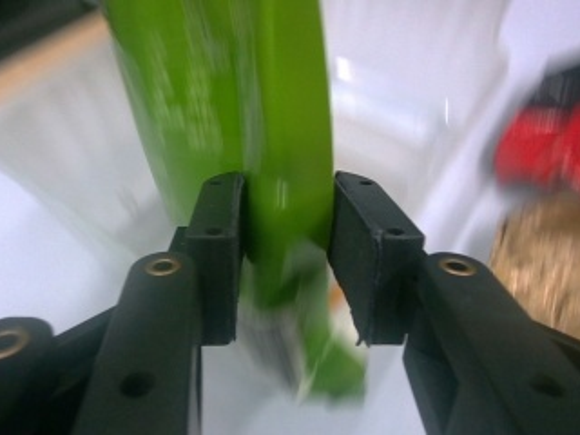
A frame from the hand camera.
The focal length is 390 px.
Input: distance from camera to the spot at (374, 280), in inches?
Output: 3.2
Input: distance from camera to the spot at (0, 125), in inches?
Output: 5.3
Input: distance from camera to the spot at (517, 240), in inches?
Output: 7.6
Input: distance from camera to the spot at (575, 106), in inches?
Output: 9.4
